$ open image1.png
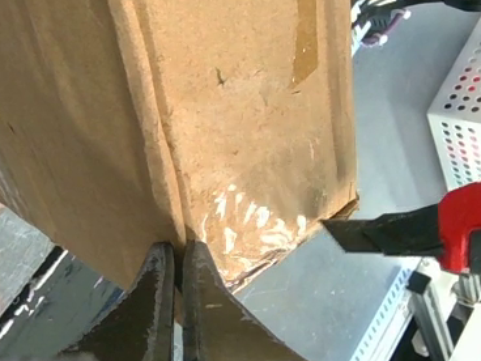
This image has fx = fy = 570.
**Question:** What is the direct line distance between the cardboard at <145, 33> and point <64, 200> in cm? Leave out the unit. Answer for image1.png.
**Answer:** 7.5

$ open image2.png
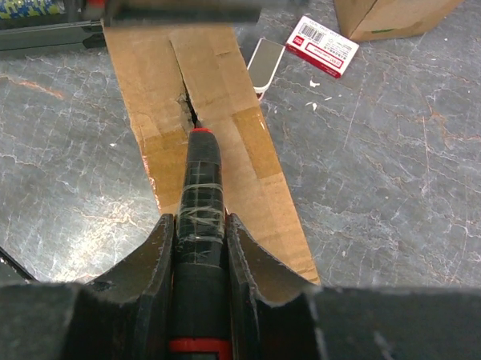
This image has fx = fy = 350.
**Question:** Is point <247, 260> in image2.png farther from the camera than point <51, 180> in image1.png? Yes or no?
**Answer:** No

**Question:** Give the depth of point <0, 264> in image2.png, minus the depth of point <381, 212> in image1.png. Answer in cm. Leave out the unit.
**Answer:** -33.5

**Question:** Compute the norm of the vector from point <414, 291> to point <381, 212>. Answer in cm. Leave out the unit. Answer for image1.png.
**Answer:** 17.9

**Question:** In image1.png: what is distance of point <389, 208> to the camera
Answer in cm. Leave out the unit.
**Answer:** 69.2

